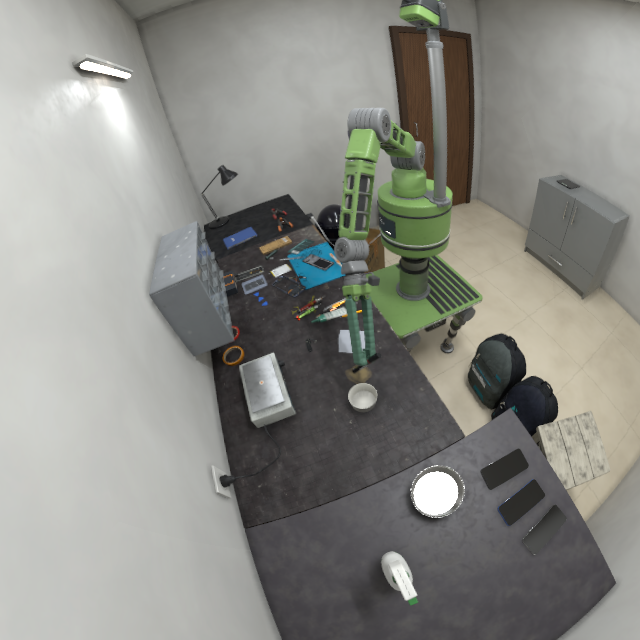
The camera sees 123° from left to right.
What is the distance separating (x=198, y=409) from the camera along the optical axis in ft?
2.731

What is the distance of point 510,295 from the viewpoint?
211.7 centimetres

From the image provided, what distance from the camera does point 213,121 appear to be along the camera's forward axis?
1.899 meters

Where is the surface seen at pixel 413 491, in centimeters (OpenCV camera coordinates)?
(25.6, 47.0, 69.7)

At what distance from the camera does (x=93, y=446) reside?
0.332m

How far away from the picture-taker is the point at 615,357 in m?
1.483

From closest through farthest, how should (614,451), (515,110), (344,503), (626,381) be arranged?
(344,503), (614,451), (626,381), (515,110)

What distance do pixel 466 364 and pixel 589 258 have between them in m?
1.465

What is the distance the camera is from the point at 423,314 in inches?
58.64

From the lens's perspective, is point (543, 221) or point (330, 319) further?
point (543, 221)

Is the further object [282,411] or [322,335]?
[322,335]

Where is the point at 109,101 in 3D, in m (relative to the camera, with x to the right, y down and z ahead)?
(-0.770, -0.799, 0.685)

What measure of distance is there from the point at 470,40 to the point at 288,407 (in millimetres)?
3609

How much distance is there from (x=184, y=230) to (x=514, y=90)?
3.244m

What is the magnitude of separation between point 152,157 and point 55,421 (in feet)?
4.513

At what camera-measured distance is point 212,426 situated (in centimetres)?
88.5

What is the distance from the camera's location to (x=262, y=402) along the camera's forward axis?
2.998 ft

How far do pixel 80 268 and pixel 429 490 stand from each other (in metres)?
0.994

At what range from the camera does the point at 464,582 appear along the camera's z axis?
49.5cm

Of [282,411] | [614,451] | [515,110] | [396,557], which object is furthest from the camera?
[515,110]

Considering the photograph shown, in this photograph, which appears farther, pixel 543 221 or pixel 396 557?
pixel 543 221

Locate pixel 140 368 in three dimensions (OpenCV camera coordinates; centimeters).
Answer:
(-40.6, 11.0, 58.4)

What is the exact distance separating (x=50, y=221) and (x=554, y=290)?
10.054ft
